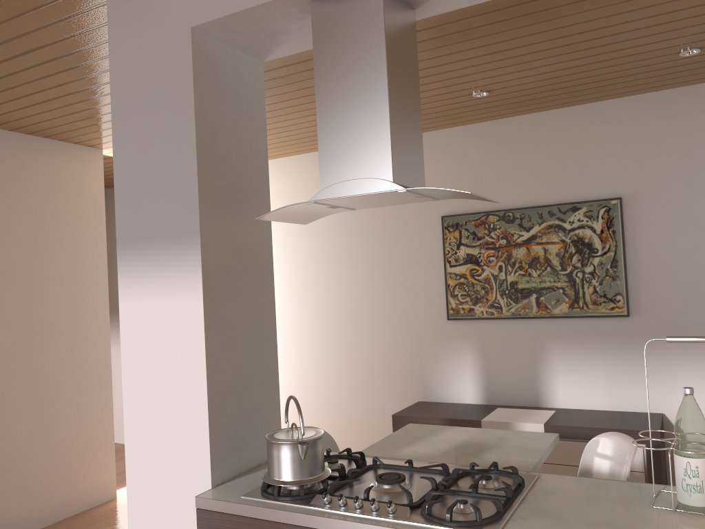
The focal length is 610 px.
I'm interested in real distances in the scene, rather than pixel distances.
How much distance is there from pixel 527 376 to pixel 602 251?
103 centimetres

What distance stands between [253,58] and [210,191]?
60cm

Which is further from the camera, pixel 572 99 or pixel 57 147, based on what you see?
pixel 57 147

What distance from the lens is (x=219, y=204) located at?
6.93ft

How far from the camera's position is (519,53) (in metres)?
3.18

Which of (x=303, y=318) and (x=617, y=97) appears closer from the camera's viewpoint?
(x=617, y=97)

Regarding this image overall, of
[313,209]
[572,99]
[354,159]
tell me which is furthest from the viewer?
[572,99]

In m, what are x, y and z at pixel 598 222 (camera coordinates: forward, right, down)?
(4.16, 1.68, -0.29)

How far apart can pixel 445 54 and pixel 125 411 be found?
2.28 metres

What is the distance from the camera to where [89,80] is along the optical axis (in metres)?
3.25

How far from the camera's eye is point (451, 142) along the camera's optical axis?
468 centimetres

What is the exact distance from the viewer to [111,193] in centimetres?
650

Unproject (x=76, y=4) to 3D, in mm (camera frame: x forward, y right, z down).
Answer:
(2400, -1087, -1022)

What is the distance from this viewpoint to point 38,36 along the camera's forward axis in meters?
2.68

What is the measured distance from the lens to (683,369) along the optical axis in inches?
155

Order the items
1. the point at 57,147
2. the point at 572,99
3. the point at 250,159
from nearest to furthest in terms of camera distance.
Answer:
the point at 250,159
the point at 572,99
the point at 57,147

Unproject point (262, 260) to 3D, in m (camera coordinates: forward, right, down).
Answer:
(2.31, -0.34, -0.02)

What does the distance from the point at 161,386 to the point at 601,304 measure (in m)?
3.12

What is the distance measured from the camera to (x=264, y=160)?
7.72 ft

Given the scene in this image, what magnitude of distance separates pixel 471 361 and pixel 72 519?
307 centimetres

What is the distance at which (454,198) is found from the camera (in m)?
1.93

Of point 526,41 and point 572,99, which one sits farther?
point 572,99

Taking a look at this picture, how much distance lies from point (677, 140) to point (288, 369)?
3494 mm
